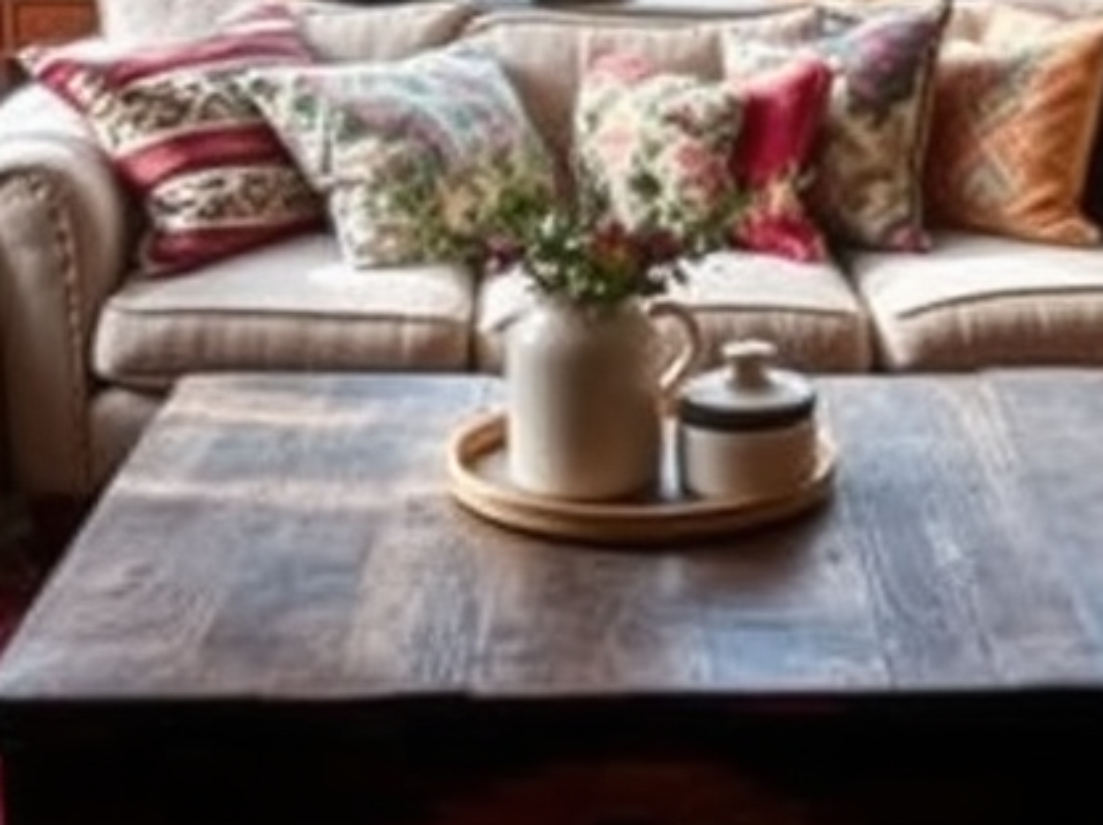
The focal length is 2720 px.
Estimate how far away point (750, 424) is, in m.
2.89
